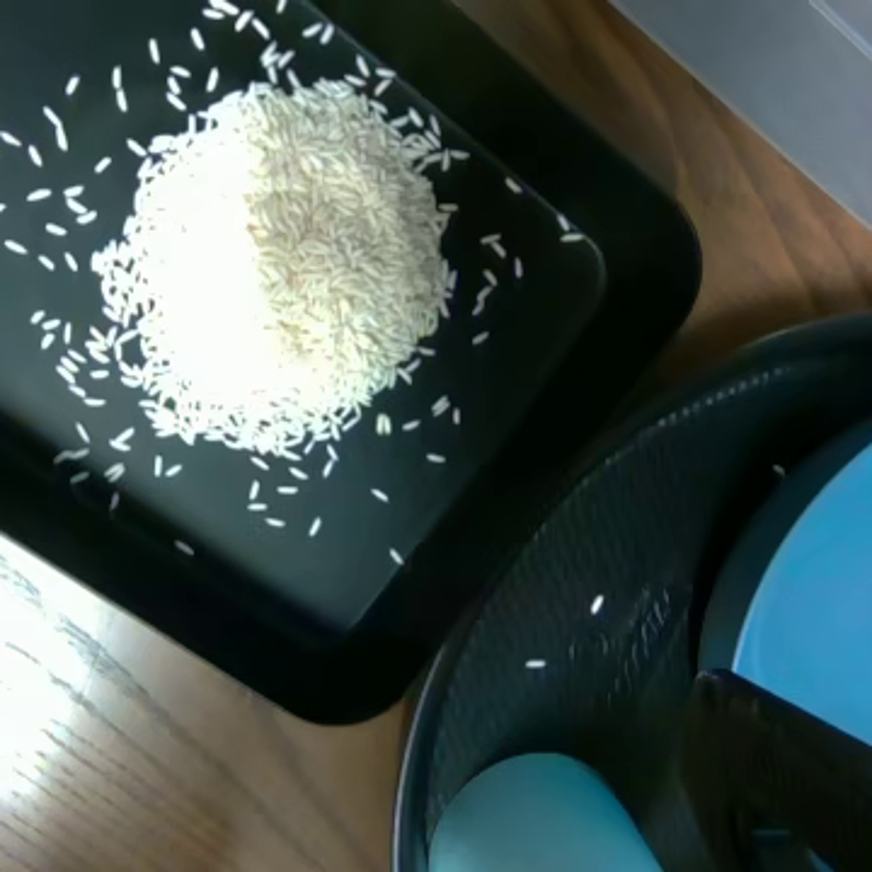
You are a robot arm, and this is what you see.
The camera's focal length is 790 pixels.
How far does the hand need to go straight ahead to be even with the round black tray at (660, 495)? Answer in a sentence.
=> To be level with the round black tray at (660, 495), the gripper must still advance 16.9 centimeters.
what's the forward distance to the black rectangular tray at (320, 621) from the fingertips along the gripper's pointing direction
Answer in a sentence.
=> Ignoring sideways offset, the black rectangular tray at (320, 621) is ahead of the fingertips along the tool axis by 14.3 centimeters.
Are the gripper and the black rectangular tray at (320, 621) aligned to within 5 centimeters?
=> No
Looking down from my wrist, is the round black tray at (660, 495) off to my left?
=> No
